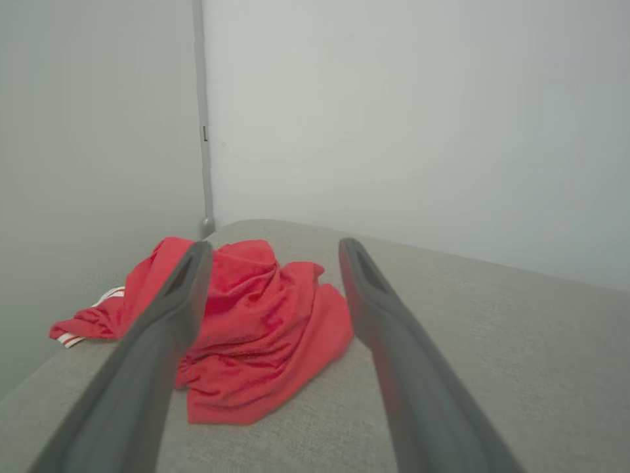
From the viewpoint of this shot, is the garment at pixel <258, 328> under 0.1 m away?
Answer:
no
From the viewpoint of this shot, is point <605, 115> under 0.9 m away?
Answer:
yes
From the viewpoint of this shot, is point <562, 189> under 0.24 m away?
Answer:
no
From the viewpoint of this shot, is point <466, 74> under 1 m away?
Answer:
yes
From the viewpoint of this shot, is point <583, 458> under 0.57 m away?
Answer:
yes
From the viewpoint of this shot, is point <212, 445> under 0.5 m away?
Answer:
yes
